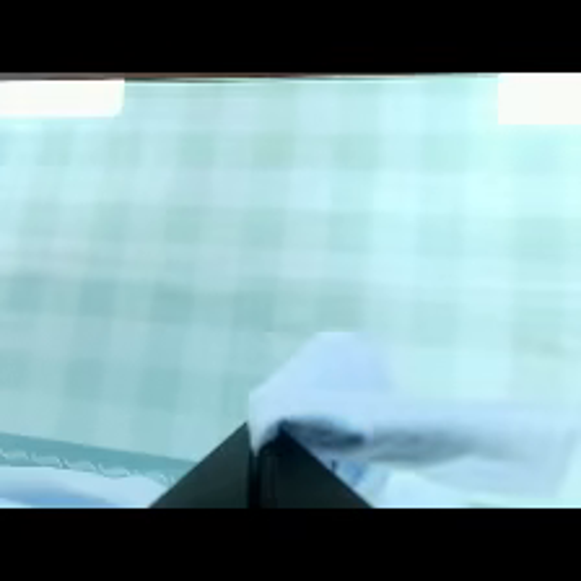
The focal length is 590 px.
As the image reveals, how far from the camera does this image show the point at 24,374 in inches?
22.96

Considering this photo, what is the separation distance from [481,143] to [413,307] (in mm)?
167

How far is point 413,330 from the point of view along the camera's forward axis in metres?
0.505

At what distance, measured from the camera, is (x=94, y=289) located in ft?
1.932

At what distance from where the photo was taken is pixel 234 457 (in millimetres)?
162

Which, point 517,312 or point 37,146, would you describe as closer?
point 517,312

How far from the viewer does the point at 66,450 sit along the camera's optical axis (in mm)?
554

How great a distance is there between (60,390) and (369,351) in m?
0.293

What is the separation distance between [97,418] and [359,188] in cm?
32.5

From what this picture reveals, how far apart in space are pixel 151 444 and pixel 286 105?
354 mm

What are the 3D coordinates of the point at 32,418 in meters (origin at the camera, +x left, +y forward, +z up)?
(0.210, 0.570, -0.091)

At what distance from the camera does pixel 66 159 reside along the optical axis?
2.072 ft

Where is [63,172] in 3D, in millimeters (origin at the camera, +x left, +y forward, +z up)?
(199, 628, 160)

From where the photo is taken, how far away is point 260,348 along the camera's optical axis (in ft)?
1.746

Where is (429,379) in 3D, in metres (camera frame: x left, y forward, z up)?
(-0.146, 0.490, -0.046)

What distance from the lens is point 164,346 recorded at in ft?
1.824

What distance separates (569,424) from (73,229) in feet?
1.591

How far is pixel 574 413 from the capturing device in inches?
18.23

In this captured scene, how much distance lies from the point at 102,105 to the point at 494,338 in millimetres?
460
